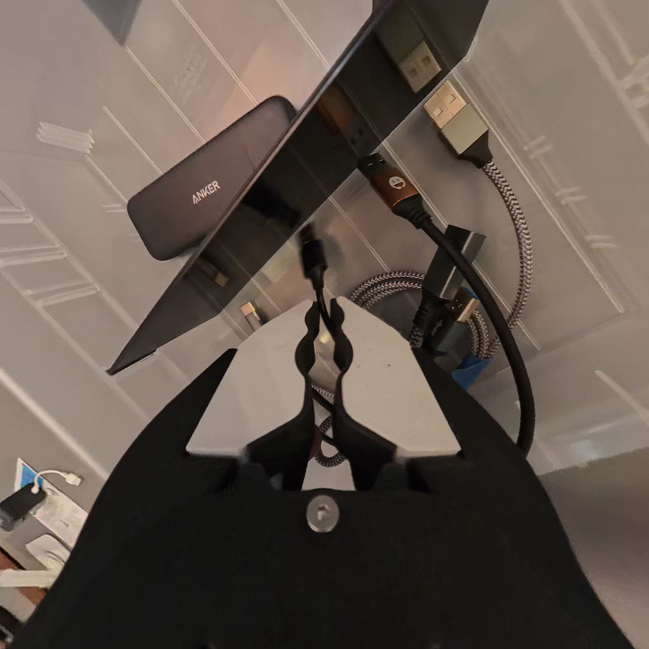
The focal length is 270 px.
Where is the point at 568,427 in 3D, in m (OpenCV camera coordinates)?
(0.095, 0.040, 0.106)

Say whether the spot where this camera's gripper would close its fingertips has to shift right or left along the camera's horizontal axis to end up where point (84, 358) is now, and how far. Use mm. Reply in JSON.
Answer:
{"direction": "left", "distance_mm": 111}

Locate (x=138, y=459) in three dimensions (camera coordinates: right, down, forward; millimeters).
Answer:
(-42, 30, 61)

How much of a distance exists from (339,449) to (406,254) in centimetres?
10.3

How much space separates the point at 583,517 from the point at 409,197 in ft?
0.711

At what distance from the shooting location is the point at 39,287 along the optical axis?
127 mm

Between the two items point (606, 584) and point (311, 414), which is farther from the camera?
point (606, 584)

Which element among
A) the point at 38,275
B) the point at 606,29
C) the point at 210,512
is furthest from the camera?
the point at 38,275

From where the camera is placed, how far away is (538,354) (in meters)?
0.139

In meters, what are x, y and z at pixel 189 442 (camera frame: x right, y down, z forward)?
(-0.032, 0.028, 0.065)

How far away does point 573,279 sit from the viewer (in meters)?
0.123

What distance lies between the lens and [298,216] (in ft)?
0.424

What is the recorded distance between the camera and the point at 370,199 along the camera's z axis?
0.136 m

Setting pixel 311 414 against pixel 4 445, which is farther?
pixel 4 445

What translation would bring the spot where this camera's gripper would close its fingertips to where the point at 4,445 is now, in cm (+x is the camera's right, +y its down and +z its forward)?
(-62.7, 24.8, 39.0)

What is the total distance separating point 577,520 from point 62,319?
0.307m

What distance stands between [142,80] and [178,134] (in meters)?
0.031

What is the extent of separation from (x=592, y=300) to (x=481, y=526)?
0.426 ft

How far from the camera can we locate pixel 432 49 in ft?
0.268

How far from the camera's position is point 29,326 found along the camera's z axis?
0.118 metres

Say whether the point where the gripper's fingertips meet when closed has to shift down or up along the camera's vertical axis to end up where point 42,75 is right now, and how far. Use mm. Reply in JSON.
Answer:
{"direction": "up", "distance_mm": 141}

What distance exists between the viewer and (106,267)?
0.507 ft

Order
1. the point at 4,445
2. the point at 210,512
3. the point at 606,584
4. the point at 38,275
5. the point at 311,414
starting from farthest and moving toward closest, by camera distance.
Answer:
the point at 4,445
the point at 606,584
the point at 38,275
the point at 311,414
the point at 210,512

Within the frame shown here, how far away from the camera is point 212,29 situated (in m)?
0.130

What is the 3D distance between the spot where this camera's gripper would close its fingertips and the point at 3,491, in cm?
99.3

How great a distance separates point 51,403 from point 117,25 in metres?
0.191
